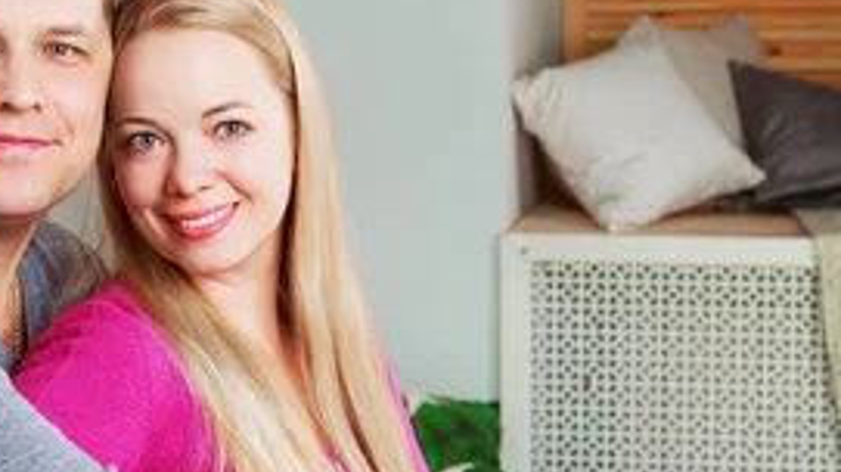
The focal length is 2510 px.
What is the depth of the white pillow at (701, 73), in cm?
482.4
